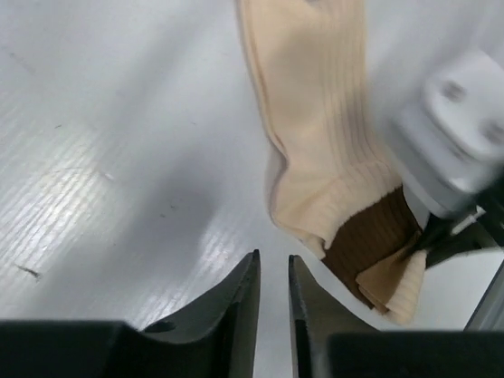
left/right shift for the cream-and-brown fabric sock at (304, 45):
Right: 15 mm
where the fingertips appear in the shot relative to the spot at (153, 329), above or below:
Above
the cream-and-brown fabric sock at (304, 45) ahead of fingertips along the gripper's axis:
154 mm
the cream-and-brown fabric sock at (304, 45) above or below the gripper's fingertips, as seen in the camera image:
Above
